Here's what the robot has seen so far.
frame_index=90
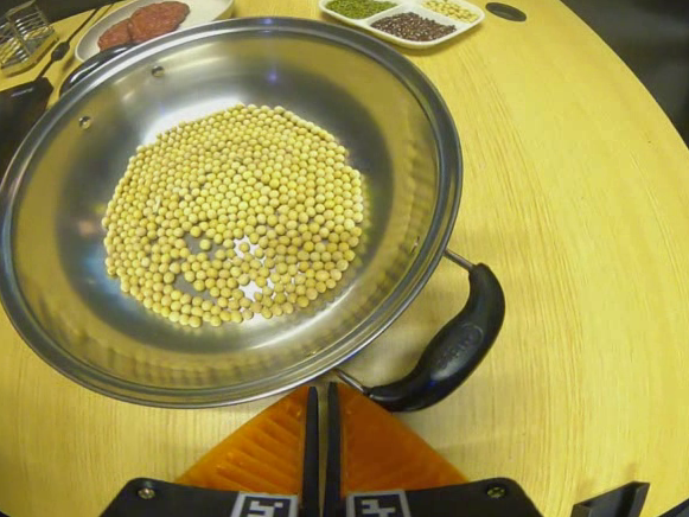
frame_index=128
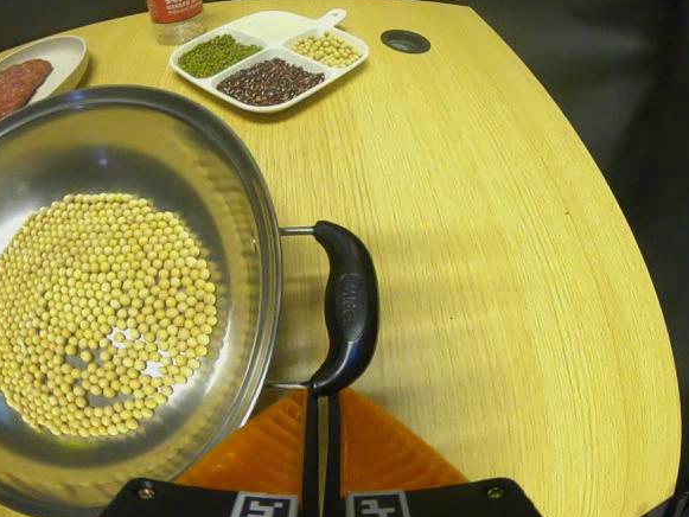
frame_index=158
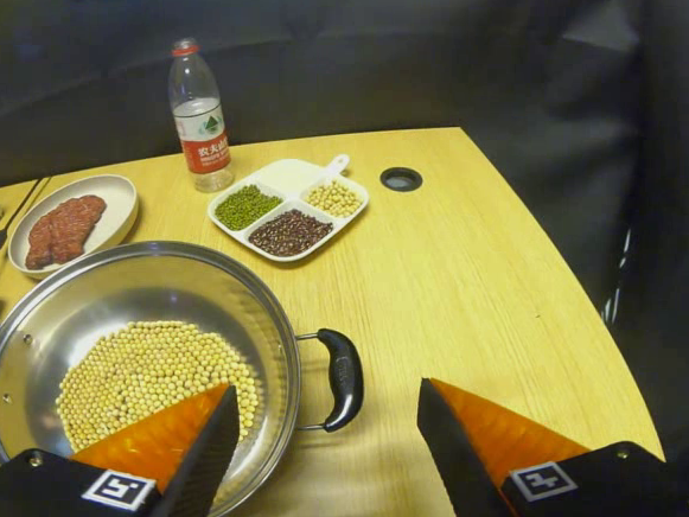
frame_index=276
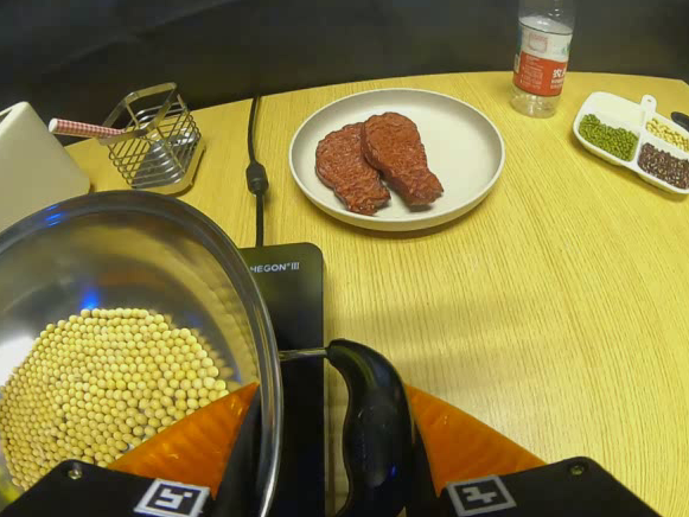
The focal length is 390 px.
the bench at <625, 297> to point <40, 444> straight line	43 cm.
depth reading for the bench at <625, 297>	25 cm.
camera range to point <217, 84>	46 cm.
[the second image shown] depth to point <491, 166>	26 cm.
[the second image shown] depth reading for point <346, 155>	26 cm.
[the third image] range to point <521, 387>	26 cm.
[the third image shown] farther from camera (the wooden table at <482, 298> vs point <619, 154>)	Point <619, 154>.
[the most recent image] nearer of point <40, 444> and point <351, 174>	Point <40, 444>.
